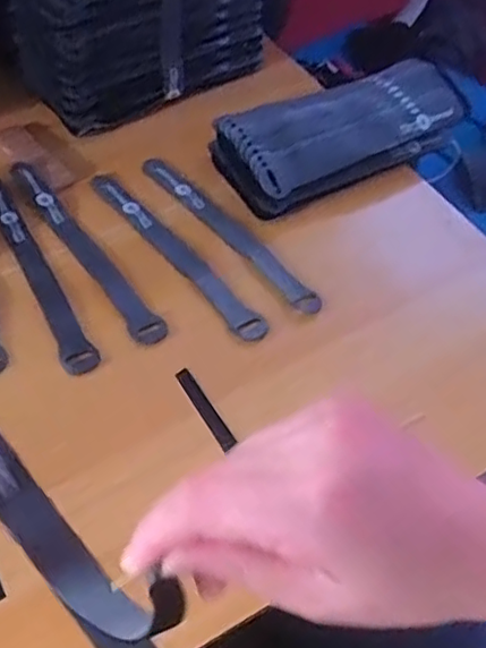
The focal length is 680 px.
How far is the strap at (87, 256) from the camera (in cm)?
51.1
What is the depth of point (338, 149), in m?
0.540
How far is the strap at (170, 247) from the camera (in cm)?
51.0
